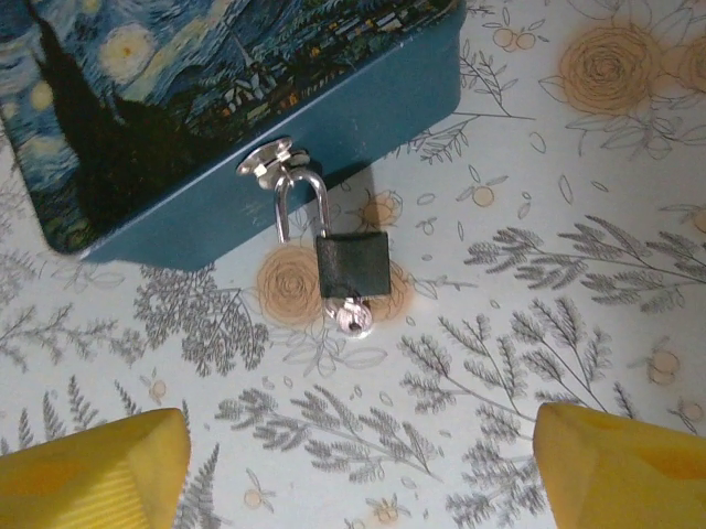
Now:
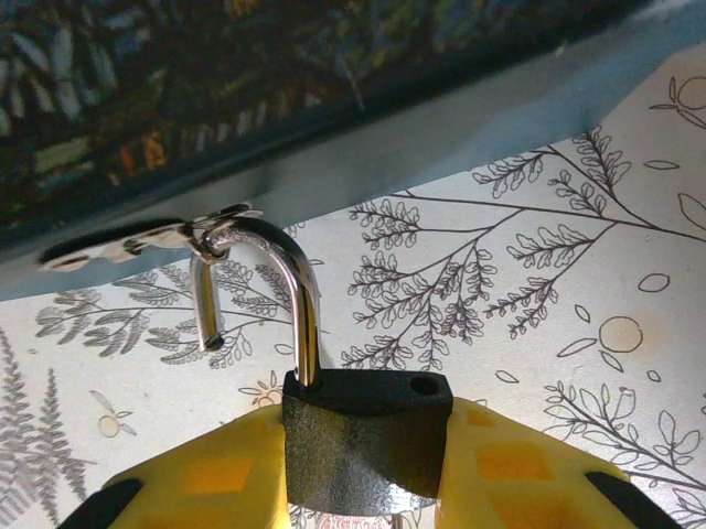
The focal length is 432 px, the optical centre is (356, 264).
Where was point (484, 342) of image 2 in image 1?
[543, 516]
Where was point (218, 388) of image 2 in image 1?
[351, 495]
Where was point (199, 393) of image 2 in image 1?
[334, 495]
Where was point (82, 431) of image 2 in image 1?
[228, 496]
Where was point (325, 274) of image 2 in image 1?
[450, 443]
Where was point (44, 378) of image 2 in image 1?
[209, 449]
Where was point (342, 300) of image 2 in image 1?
[457, 463]
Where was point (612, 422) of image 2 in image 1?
out of view
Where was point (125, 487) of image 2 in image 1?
on the gripper
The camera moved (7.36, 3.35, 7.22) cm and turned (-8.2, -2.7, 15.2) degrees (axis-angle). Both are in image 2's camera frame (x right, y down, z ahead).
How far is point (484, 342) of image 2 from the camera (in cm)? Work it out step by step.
In image 1: (543, 516)
Lens distortion: small
Corrected for the turn = (543, 516) rotated by (8.2, 2.7, -15.2) degrees = (605, 388)
Shift in x = 605 - 484 = 121 px
Pixels from centre = 605 - 356 = 249 px
Depth = (focal length * move right - pixels from centre * move ahead) / shift = (432 * 7.36 - 249 * 7.22) / 121 = (3179.52 - 1797.78) / 121 = 1381.74 / 121 = 11.4 cm
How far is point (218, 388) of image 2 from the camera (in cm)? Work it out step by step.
In image 1: (351, 495)
Lens distortion: small
Corrected for the turn = (351, 495) rotated by (8.2, 2.7, -15.2) degrees = (420, 413)
Shift in x = 420 - 218 = 202 px
Pixels from centre = 420 - 356 = 64 px
Depth = (focal length * move right - pixels from centre * move ahead) / shift = (432 * 7.36 - 64 * 7.22) / 202 = (3179.52 - 462.08) / 202 = 2717.44 / 202 = 13.5 cm
